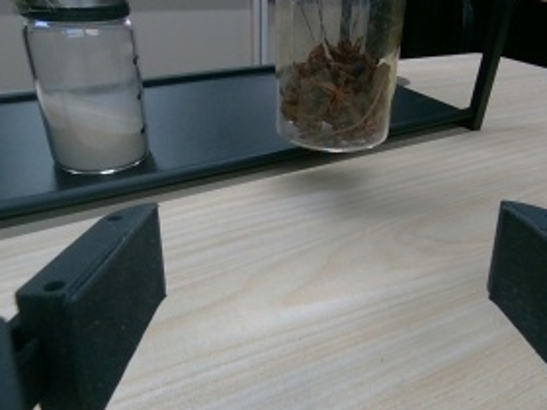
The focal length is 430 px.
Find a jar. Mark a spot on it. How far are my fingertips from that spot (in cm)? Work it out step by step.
Where the fingertips would meet: at (328, 221), depth ~ 11.4 cm
Jar: at (73, 6), depth ~ 20.9 cm
Forward = object depth - fingertip depth = 20.9 - 11.4 = 9.5 cm
Right of the fingertips ~ -11.9 cm
Down from the fingertips ~ -10.0 cm
Straight-line distance = sqrt(forward**2 + right**2 + down**2) = sqrt(9.5**2 + (-11.9)**2 + (-10.0)**2) = 18.2 cm
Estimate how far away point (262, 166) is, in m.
0.286
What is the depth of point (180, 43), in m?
1.546
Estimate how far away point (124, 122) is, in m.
0.248
